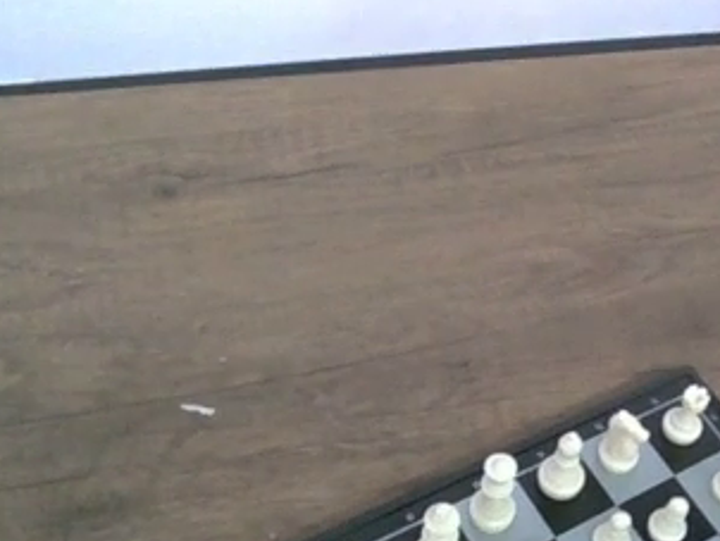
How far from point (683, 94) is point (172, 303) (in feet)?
1.15

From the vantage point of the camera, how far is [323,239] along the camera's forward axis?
0.51 m

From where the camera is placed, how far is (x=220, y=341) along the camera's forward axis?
1.509ft

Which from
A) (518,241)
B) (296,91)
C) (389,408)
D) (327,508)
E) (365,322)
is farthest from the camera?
(296,91)

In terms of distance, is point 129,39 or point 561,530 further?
point 129,39

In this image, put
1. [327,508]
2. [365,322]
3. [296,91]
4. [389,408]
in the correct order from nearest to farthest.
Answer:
[327,508] → [389,408] → [365,322] → [296,91]

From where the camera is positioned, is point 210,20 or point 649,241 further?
point 210,20

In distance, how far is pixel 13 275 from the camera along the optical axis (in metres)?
0.49

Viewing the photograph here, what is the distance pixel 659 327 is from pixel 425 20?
0.28 meters

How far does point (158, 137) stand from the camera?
559 millimetres

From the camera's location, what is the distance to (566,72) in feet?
2.00

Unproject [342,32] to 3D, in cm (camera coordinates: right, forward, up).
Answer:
(-0.9, 62.7, 15.4)

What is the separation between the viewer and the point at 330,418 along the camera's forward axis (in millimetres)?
429

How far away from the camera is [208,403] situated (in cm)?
43.5

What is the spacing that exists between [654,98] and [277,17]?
245mm

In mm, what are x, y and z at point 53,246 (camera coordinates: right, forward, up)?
(-150, 502, 11)

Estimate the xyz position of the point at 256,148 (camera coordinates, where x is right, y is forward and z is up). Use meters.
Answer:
(-0.056, 0.554, 0.068)

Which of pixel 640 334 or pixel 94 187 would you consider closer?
pixel 640 334

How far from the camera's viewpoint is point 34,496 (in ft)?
1.33

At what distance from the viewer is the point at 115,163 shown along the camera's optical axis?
0.54m

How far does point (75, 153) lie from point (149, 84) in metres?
0.07

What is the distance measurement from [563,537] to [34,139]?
367mm

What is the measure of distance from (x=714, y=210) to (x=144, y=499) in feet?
1.12
